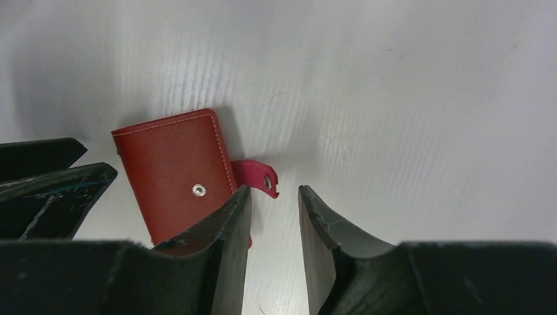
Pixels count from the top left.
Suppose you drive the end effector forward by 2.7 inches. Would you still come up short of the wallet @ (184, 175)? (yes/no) No
